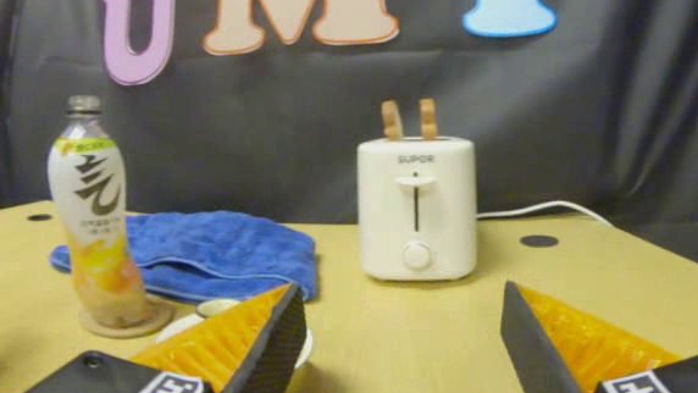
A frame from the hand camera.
### In terms of distance to the camera, which is greater: the spot at column 677, row 302 or the spot at column 189, row 358? Use a full sentence.
Of the two, the spot at column 677, row 302 and the spot at column 189, row 358, the farther is the spot at column 677, row 302.

### Which one's further back, the spot at column 123, row 259 or the spot at column 293, row 95? Use a full sentence.
Of the spot at column 123, row 259 and the spot at column 293, row 95, the more distant from the viewpoint is the spot at column 293, row 95.

### Tell me how much more distant the spot at column 456, row 143 is than the spot at column 121, row 298. Use cm. Roughly is fine. Use a full sentence.
The range offset of the spot at column 456, row 143 beyond the spot at column 121, row 298 is 13 cm.

### Can you tell how far the spot at column 497, row 176 is from the camera in cm? Roughly is fine. Use a full sentence.
Seen from the camera, the spot at column 497, row 176 lies at a depth of 74 cm.

